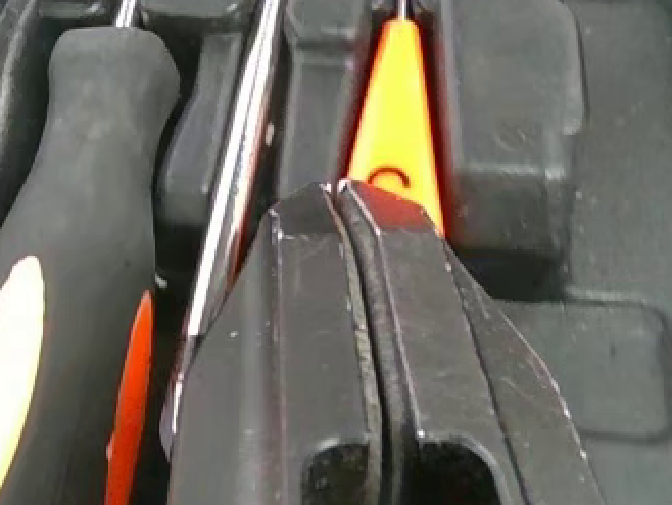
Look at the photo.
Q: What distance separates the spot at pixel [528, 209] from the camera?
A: ~10.6 cm
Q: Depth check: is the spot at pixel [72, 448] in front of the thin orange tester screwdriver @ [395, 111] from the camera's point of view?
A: yes
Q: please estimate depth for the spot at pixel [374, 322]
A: ~9.2 cm
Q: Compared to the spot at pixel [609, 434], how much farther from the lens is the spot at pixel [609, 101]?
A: ~2.2 cm
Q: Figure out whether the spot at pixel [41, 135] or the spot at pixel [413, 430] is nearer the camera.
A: the spot at pixel [413, 430]
